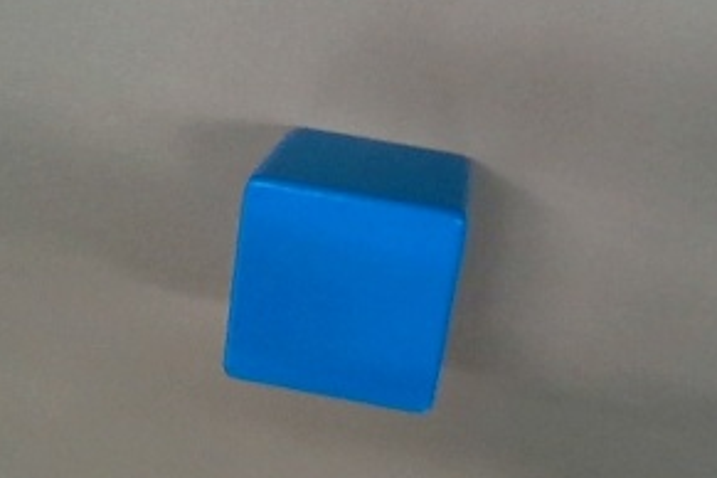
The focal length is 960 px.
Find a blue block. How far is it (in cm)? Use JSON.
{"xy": [351, 222], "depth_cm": 20.7}
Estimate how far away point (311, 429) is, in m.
0.272
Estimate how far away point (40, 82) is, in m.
0.251
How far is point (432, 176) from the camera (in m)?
0.226
